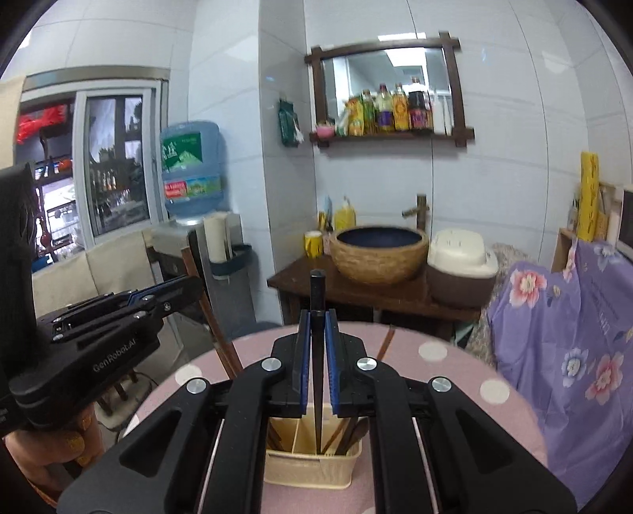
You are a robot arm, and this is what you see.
Camera-to-point (x=444, y=274) range? [cm] Roughly is fine. Tell me briefly. 62 centimetres, roughly.
Next, the distance between point (x=444, y=274) and point (x=298, y=88). [cm] Roughly is fine. Answer in a sentence. My estimate is 104 centimetres.
Compute the depth of point (x=298, y=88) in camera coordinates. [cm] Roughly is fine. Tell me briefly. 98 centimetres from the camera.
